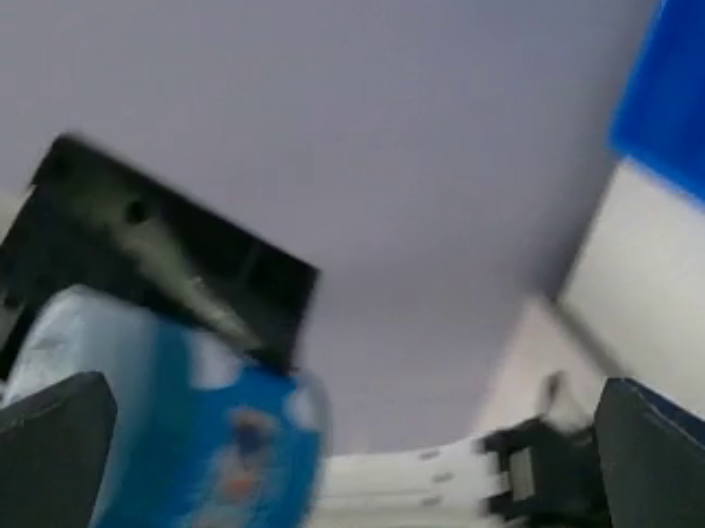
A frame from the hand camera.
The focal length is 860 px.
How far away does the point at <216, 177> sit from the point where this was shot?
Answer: roughly 804 millimeters
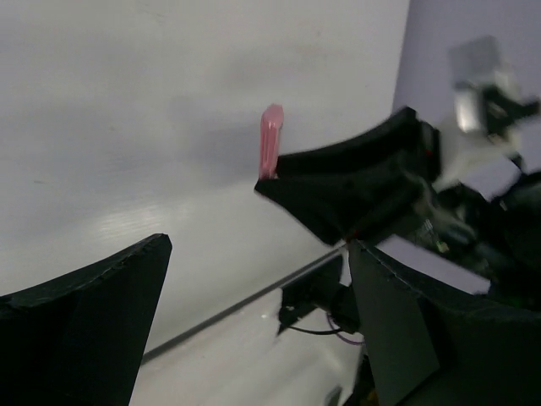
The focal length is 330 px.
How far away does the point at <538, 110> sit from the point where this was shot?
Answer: roughly 182 millimeters
